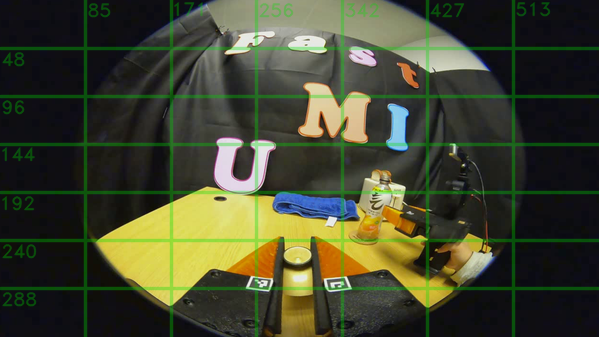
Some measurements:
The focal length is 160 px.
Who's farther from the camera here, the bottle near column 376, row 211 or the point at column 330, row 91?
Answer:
point at column 330, row 91
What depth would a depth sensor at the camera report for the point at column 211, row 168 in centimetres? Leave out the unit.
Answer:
74.8
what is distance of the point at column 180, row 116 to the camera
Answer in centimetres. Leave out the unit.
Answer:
61.0
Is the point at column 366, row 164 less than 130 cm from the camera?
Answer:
Yep.
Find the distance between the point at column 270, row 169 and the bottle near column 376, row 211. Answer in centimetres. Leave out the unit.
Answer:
58.0
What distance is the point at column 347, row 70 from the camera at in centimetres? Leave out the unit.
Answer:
74.4
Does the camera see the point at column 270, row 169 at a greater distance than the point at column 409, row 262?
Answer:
Yep.
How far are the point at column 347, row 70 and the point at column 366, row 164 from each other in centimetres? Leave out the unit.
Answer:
68.2
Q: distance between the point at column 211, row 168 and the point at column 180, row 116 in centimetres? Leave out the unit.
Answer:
39.9
